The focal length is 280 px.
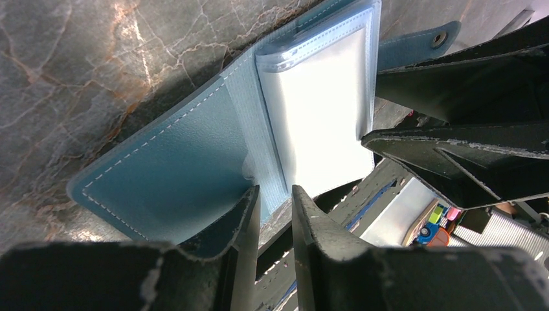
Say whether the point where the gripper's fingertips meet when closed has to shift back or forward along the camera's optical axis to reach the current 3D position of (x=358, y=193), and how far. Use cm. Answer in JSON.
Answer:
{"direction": "forward", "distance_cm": 13.1}

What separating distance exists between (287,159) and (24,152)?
104mm

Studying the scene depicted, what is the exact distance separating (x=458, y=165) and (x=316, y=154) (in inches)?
2.92

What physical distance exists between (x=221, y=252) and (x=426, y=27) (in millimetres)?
230

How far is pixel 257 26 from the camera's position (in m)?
0.108

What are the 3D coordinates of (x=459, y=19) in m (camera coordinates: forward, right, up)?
(0.257, 0.167, 0.127)

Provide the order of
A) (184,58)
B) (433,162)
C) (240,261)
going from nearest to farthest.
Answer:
(240,261)
(184,58)
(433,162)

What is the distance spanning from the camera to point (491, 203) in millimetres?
155

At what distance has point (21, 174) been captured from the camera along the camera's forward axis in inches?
3.00

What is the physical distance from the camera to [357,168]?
0.176 meters

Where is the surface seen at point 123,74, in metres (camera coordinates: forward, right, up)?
(0.082, -0.046, 0.024)

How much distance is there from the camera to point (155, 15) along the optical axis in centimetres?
8.1

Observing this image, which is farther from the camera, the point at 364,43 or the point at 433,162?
the point at 433,162

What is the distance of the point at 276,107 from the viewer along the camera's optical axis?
0.126 meters

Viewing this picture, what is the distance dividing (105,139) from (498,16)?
0.449m

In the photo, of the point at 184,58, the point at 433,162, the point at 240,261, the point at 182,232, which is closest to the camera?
the point at 240,261

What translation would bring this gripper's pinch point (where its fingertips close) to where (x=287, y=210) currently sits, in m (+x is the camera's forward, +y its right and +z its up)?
(0.045, 0.008, -0.019)

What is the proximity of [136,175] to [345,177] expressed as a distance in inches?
4.76

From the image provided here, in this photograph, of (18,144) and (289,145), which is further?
(289,145)

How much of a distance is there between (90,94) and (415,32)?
0.692ft

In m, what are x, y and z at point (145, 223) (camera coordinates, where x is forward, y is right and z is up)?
(0.106, -0.051, -0.025)

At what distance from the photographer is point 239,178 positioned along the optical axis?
13.3 centimetres

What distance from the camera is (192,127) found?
0.335 ft

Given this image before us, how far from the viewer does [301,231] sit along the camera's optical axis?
0.088 m

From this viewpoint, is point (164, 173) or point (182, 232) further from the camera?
point (182, 232)

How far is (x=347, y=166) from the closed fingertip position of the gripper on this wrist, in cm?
5.0

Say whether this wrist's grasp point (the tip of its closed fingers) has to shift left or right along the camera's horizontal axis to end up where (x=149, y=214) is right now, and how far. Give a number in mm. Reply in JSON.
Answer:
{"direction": "left", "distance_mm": 47}
